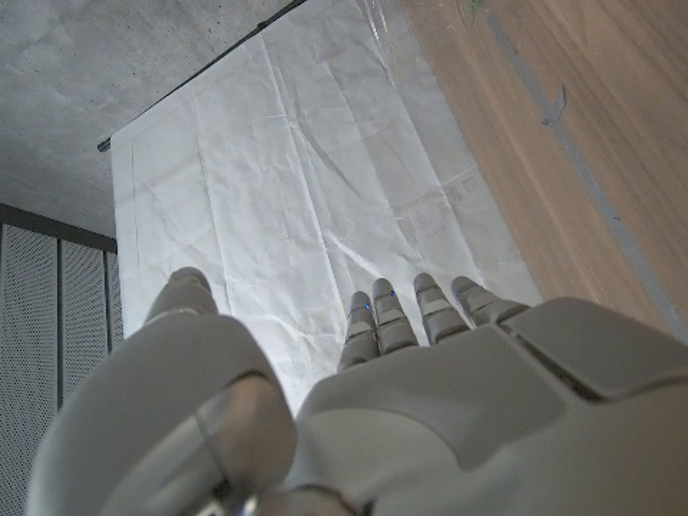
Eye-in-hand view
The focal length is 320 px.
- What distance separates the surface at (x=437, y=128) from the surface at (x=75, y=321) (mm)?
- Approx. 1495 millimeters.
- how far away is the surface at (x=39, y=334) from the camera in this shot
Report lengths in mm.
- Approx. 1168 millimeters.
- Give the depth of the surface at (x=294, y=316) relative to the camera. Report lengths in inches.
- Approx. 24.7 inches.
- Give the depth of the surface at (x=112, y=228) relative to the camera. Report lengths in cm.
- Approx. 157.0 centimeters.
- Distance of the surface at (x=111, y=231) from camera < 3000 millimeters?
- Yes.
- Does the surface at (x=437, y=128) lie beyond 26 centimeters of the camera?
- Yes.
